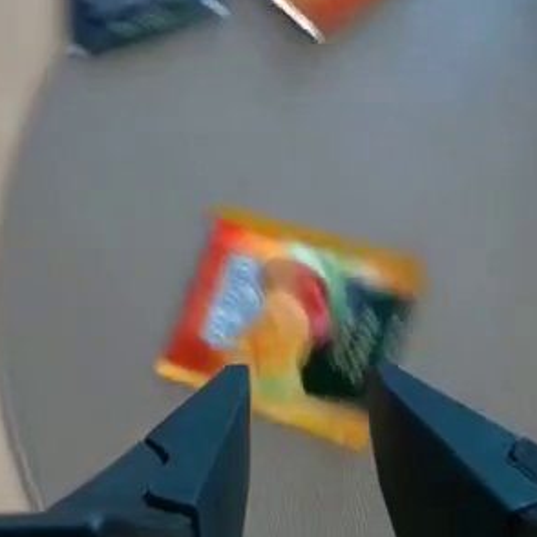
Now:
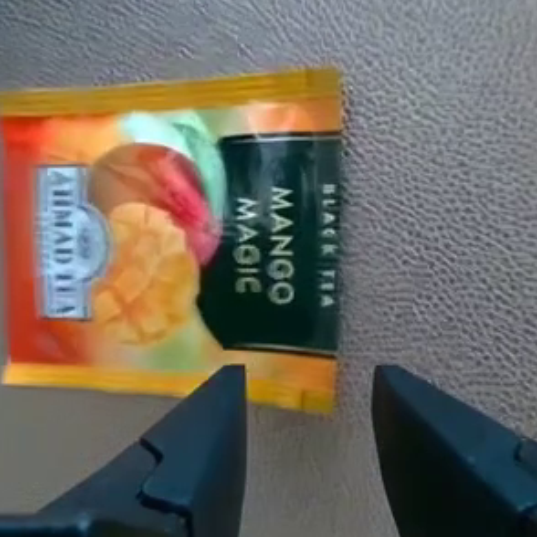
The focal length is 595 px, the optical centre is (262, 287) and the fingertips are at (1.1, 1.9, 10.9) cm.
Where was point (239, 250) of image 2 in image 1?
[337, 339]
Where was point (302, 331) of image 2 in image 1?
[358, 394]
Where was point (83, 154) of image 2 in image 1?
[261, 254]
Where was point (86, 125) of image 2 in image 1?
[268, 240]
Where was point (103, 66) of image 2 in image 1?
[287, 211]
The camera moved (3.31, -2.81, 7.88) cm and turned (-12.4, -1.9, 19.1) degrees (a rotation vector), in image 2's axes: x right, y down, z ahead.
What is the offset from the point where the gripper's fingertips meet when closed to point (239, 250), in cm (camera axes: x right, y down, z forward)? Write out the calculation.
In image 1: (337, 339)
Lens distortion: small
With the camera's turn undone = (337, 339) rotated by (12.4, 1.9, -19.1) degrees = (349, 181)
Disparity in x = 349 − 239 = 110 px
Pixels from centre = 349 − 262 = 87 px
Depth = (focal length × move right − pixels from centre × move ahead) ÷ disparity = (595 × 3.31 − 87 × 7.88) ÷ 110 = (1969.45 − 685.56) ÷ 110 = 1283.89 ÷ 110 = 11.7 cm
Right of the camera = (x − centre x) × depth ÷ focal length = (239 − 262) × 11.7 ÷ 595 = -0.5 cm
Down from the camera = (y − centre y) × depth ÷ focal length = (250 − 287) × 11.7 ÷ 595 = -0.7 cm
From the fingertips = (right, down, depth) − fingertips = (-0.5, -0.7, 11.7) − (1.1, 1.9, 10.9) = (-1.6, -2.6, 0.8) cm
Between the fingers? no
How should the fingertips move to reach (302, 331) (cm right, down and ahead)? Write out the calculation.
In image 1: (358, 394)
Lens distortion: small
With the camera's turn undone = (358, 394) rotated by (12.4, 1.9, -19.1) degrees = (386, 226)
Disparity in y = 226 − 331 = -105 px
Pixels from centre = 226 − 287 = -61 px
Depth = (focal length × move down − pixels from centre × move ahead) ÷ disparity = (595 × (-2.81) − (-61) × 7.88) ÷ (-105) = (-1671.95 − (-480.68)) ÷ (-105) = -1191.27 ÷ (-105) = 11.3 cm
Right of the camera = (x − centre x) × depth ÷ focal length = (302 − 262) × 11.3 ÷ 595 = 0.8 cm
Down from the camera = (y − centre y) × depth ÷ focal length = (331 − 287) × 11.3 ÷ 595 = 0.8 cm
From the fingertips = (right, down, depth) − fingertips = (0.8, 0.8, 11.3) − (1.1, 1.9, 10.9) = (-0.3, -1.1, 0.4) cm
Between the fingers? maybe
